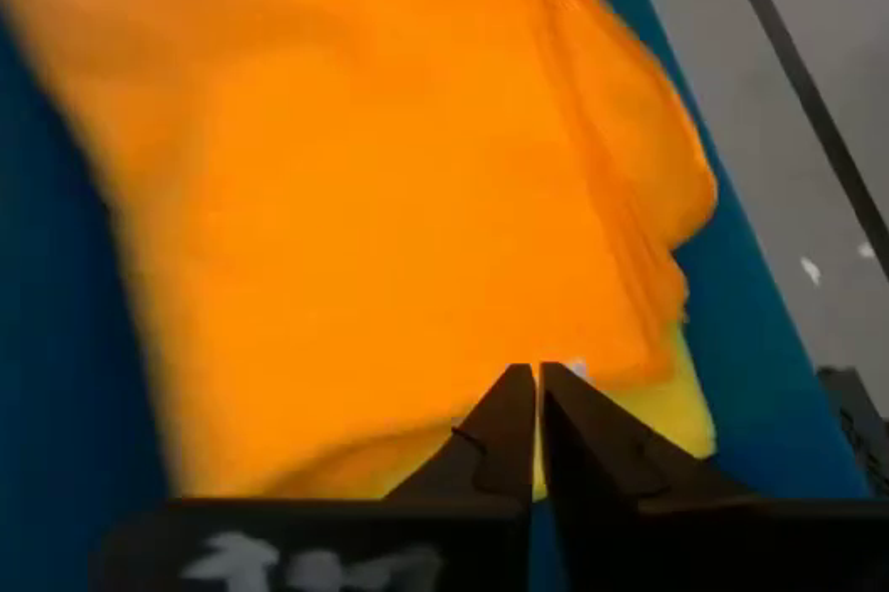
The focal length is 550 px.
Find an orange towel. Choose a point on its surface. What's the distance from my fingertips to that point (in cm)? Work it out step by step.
Where the fingertips would meet: at (532, 385), depth ≈ 10.9 cm
Orange towel: at (398, 157), depth ≈ 16.7 cm
Ahead = object depth − fingertip depth = 16.7 − 10.9 = 5.8 cm
Right of the fingertips ≈ -3.6 cm
Down from the fingertips ≈ -6.0 cm
Distance = √(ahead² + right² + down²) = √(5.8² + (-3.6)² + (-6.0)²) = 9.1 cm
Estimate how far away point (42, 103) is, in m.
0.149
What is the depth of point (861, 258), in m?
1.330
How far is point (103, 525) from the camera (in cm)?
12.7
